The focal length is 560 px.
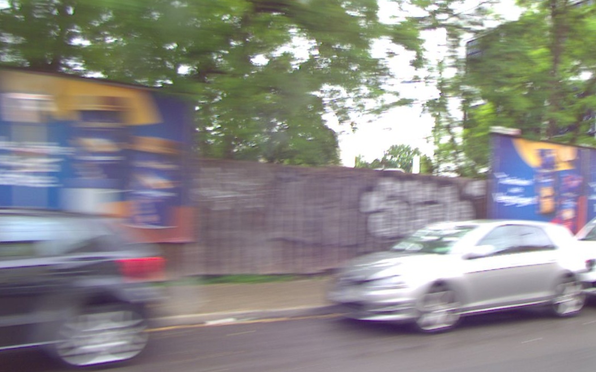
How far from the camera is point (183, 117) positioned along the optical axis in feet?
33.1

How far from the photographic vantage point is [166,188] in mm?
9936

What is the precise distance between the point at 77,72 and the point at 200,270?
4.25 m

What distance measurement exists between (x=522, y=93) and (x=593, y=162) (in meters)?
3.78

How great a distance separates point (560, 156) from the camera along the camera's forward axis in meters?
14.7

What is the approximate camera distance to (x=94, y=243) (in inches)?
210

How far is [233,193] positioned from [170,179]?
1.17 meters

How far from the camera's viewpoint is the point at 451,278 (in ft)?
23.3

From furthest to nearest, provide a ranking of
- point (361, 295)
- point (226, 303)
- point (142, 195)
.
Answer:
point (142, 195) → point (226, 303) → point (361, 295)

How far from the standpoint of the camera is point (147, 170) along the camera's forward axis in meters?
9.81

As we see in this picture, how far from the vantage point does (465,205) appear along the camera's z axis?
1325 cm

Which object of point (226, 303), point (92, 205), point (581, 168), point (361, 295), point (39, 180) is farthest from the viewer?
point (581, 168)

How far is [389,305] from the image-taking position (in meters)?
6.76

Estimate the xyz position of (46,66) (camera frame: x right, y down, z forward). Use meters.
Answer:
(-4.60, -2.09, 10.82)

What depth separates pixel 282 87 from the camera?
10587mm

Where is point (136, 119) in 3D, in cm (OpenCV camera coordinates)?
(-270, -107, 975)

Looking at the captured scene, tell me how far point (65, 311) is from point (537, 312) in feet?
20.9

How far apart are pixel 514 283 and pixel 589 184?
9472mm

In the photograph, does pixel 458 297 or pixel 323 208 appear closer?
pixel 458 297

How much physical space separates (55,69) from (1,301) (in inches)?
205

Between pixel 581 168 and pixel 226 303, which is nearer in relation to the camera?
pixel 226 303

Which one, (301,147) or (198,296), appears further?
(301,147)

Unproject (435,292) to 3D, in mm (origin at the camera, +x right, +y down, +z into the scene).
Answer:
(1780, 1309, 6977)
